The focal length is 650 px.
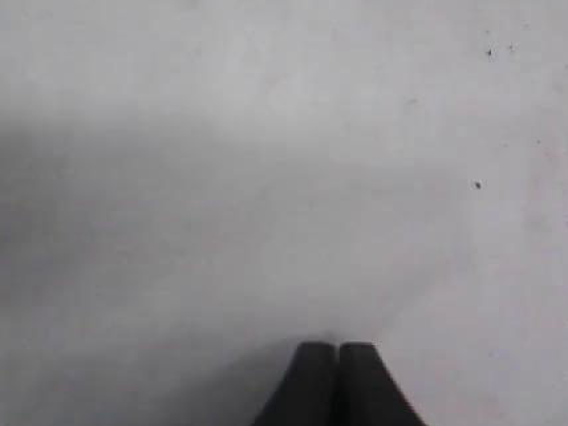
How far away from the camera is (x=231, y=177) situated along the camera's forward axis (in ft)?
0.40

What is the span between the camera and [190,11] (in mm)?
121

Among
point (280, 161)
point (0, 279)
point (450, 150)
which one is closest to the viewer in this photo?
point (0, 279)

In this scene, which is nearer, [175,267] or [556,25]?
[175,267]

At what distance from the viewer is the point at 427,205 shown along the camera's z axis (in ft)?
0.48

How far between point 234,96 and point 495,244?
0.244ft

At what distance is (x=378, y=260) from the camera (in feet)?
0.45

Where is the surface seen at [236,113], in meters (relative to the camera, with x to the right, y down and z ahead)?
(-0.009, -0.019, 0.124)

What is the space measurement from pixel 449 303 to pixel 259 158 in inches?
2.21

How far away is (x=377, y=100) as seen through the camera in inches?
5.58

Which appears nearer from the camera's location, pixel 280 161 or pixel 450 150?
pixel 280 161

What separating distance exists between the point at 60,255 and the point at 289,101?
0.05 metres

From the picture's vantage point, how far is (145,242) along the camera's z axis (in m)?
0.11

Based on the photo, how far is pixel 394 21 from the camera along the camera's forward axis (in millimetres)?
147

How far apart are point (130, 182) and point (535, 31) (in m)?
0.12

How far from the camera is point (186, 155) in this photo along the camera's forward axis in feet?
0.39

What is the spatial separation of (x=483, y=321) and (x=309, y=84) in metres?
0.07

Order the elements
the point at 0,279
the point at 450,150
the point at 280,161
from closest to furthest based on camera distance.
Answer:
1. the point at 0,279
2. the point at 280,161
3. the point at 450,150

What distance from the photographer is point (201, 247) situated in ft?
0.38

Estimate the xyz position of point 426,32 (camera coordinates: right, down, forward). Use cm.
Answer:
(3.3, -4.2, 15.1)

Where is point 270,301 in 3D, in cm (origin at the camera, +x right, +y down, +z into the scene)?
(-0.3, 1.7, 12.3)

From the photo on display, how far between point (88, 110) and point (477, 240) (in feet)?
0.30

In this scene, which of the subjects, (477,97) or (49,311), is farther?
(477,97)
